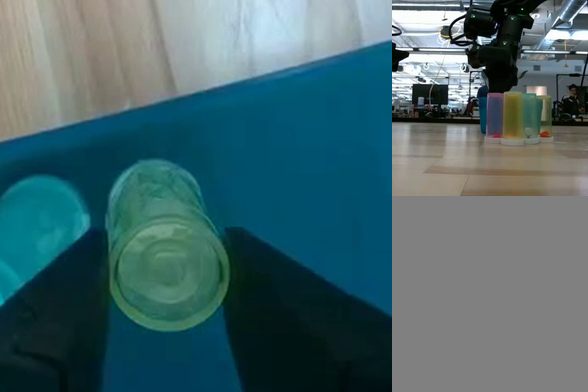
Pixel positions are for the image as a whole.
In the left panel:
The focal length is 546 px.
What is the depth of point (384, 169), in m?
0.155
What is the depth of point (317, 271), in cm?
16.1
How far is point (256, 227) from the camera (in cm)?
16.0
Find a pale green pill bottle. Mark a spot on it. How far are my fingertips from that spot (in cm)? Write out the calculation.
Where the fingertips would meet: pixel (168, 250), depth ≈ 10.9 cm
Pale green pill bottle: pixel (166, 254), depth ≈ 9.6 cm
Ahead = object depth - fingertip depth = 9.6 - 10.9 = -1.3 cm
Right of the fingertips ≈ -0.2 cm
Down from the fingertips ≈ -0.1 cm
Straight-line distance = √(ahead² + right² + down²) = √((-1.3)² + (-0.2)² + (-0.1)²) = 1.3 cm
